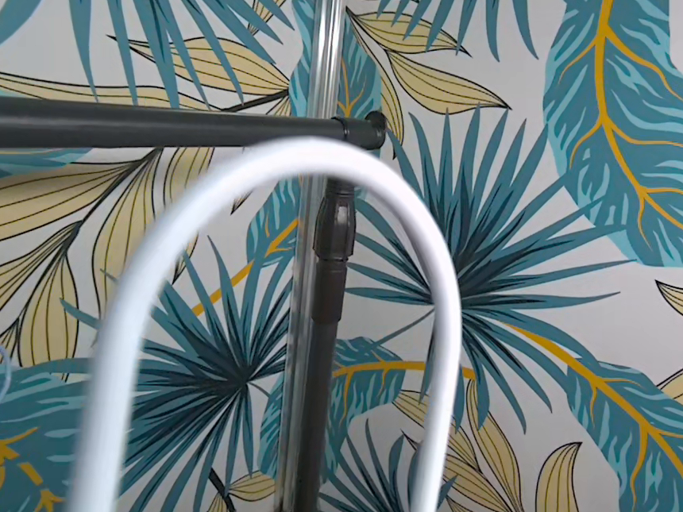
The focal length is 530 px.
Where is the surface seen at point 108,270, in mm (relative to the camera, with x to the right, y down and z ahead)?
(-271, 15, 694)

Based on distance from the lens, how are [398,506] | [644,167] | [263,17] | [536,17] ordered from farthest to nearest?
[398,506] > [263,17] > [536,17] > [644,167]

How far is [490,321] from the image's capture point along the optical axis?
0.758m

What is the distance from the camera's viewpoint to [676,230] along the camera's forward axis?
23.03 inches

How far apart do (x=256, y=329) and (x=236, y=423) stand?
5.95 inches

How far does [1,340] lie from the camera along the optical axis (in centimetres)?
61.9

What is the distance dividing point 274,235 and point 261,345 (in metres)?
0.181

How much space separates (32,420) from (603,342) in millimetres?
687

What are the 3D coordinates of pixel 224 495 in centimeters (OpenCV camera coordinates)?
(-18.5, 37.5, 94.8)

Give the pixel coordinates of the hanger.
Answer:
[437, 294]

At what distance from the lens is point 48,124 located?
242 millimetres

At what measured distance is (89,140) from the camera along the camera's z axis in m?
0.259

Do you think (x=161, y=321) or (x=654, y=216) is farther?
(x=161, y=321)

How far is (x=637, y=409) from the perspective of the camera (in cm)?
64.8

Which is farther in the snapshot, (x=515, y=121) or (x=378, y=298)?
(x=378, y=298)

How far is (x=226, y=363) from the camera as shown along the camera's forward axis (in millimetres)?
882

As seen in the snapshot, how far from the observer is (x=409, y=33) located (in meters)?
0.766

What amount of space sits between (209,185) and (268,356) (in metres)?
0.907
